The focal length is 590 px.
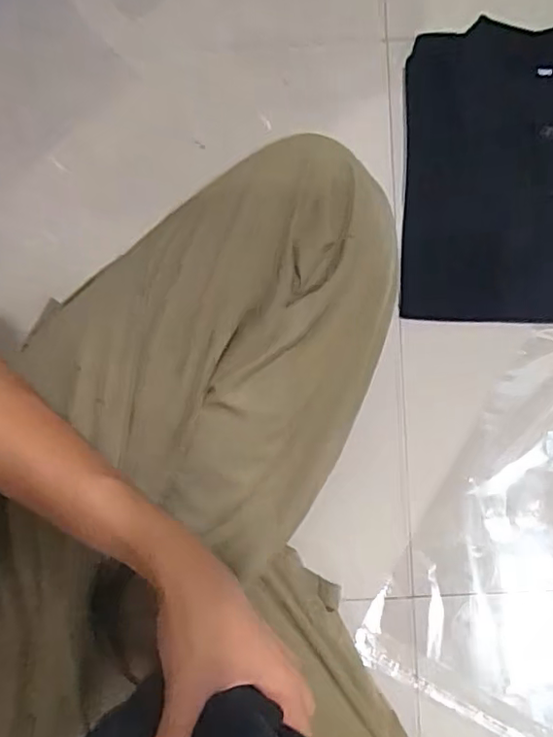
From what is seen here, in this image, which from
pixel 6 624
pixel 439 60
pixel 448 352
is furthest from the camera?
pixel 439 60

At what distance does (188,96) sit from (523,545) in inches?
24.81

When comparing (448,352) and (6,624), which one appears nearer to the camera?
(6,624)

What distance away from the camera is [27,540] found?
0.43 m

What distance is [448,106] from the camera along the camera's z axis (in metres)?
0.67

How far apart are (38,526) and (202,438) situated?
127 mm

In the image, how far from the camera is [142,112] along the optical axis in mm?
809

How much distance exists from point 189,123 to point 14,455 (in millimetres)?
541

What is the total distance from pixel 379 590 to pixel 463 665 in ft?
0.33

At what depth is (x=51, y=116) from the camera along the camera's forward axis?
2.683ft

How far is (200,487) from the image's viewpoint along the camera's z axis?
1.417 feet

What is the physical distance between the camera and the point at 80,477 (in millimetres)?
358

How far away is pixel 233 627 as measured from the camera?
332 mm

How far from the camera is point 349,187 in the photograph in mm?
407

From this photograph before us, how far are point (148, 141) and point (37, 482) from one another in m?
0.54

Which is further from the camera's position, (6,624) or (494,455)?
(494,455)

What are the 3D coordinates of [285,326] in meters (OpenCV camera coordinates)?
(0.011, -0.020, 0.409)

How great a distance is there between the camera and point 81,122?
2.674 feet

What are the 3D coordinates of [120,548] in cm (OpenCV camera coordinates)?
(-8.4, 10.7, 34.7)

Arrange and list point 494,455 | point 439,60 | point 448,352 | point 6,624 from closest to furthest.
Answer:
point 6,624 < point 494,455 < point 448,352 < point 439,60

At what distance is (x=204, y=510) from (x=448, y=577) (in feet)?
0.74

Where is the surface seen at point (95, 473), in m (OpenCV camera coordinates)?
(-0.097, 0.066, 0.360)

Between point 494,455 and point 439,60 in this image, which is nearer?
point 494,455
